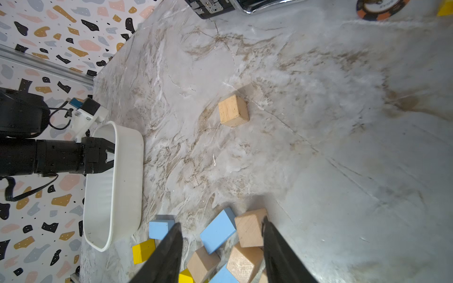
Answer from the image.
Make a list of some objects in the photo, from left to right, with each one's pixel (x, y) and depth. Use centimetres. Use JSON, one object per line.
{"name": "white plastic bin", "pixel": [112, 213], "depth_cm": 29.3}
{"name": "yellow block", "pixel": [142, 251], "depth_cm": 29.4}
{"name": "blue block", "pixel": [158, 229], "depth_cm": 29.1}
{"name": "wooden cube", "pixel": [201, 264], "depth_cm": 20.9}
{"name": "blue block", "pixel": [223, 226], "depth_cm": 21.3}
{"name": "wooden cube", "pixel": [233, 112], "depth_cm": 20.5}
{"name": "wooden cube", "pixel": [244, 263], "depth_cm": 17.5}
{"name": "wooden cube", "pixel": [249, 224], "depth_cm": 17.6}

